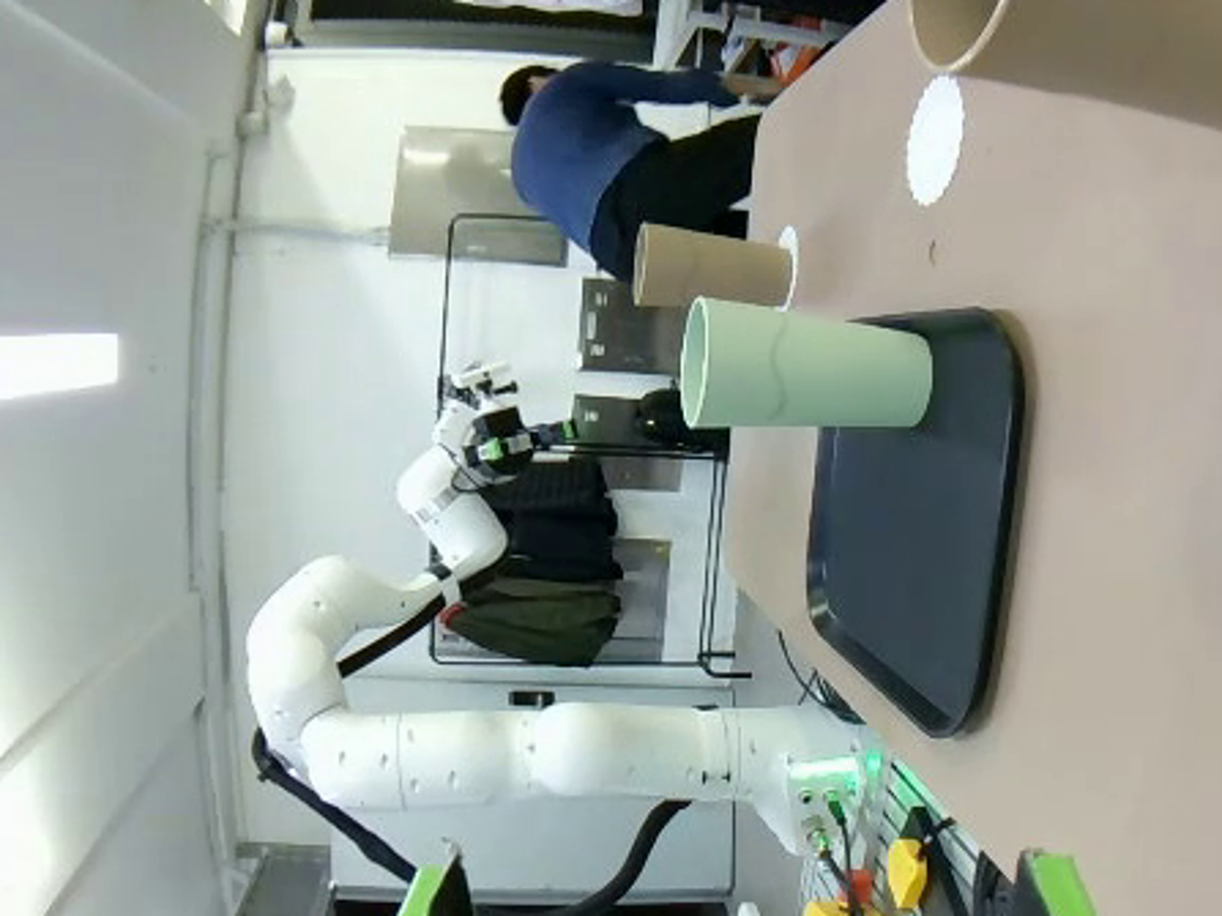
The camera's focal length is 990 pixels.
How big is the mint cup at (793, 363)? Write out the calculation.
True size ≈ 16.7 cm
Edge pixels: (682, 363), (930, 363)
Apparent size = 930 - 682 = 248 px
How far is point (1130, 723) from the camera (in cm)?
42.5
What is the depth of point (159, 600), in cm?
322.0
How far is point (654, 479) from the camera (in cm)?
448.2
